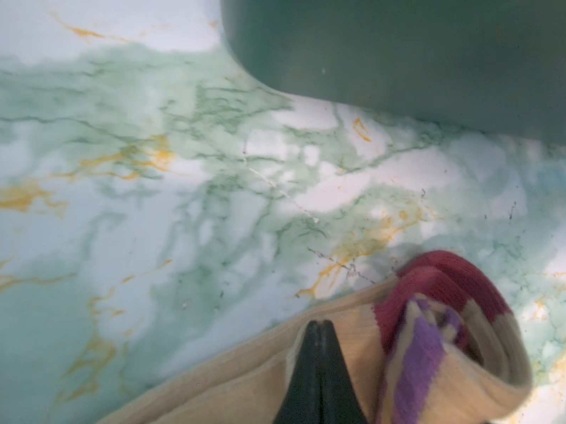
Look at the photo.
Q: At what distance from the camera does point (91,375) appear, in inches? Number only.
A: 3.5
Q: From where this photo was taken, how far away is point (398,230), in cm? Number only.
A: 11.3
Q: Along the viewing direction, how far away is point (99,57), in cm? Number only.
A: 8.6
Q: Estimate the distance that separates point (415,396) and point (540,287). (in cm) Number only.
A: 14.4
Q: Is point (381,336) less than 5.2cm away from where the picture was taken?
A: no
